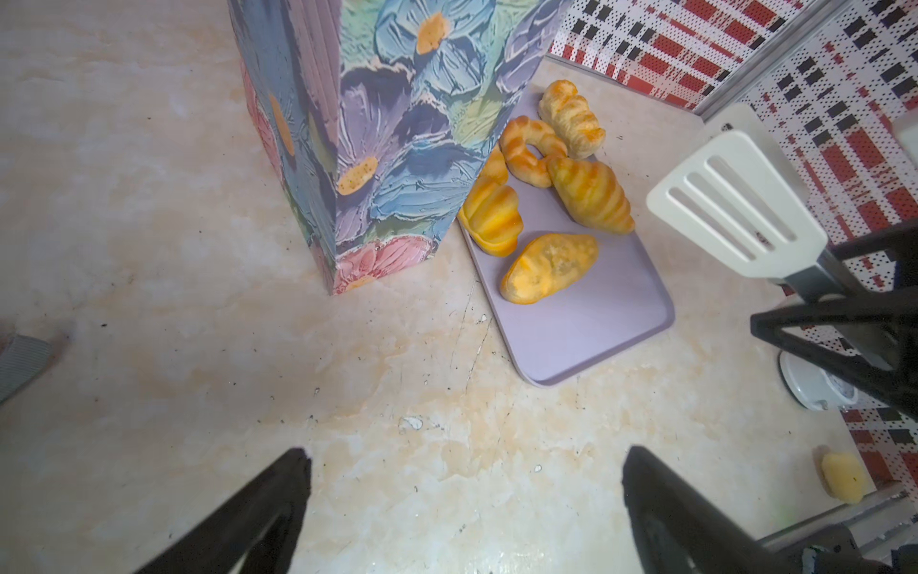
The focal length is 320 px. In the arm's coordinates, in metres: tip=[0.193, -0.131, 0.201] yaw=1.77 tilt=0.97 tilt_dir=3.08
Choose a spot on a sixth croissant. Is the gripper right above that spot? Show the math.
Sixth croissant: pixel (591, 196)
Spot straight below the gripper: (378, 460)
Error right in the image ~ 0.224 m
Error up in the image ~ 0.270 m
Image right, in the arm's axes = (cos(yaw), sin(yaw)) = (cos(1.77), sin(1.77)) = (-0.198, 0.980)
Image up, in the arm's axes = (-sin(yaw), cos(yaw)) = (-0.980, -0.198)
Move = error right * image right + error up * image up = 0.224 * (-0.198, 0.980) + 0.270 * (-0.980, -0.198) = (-0.309, 0.166) m
New position = tip + move = (0.193, -0.131) + (-0.309, 0.166) = (-0.116, 0.035) m
Distance to move = sqrt((-0.309)**2 + 0.166**2) = 0.351 m
Lined up (within 0.02 m)? 0.351 >= 0.02, so no
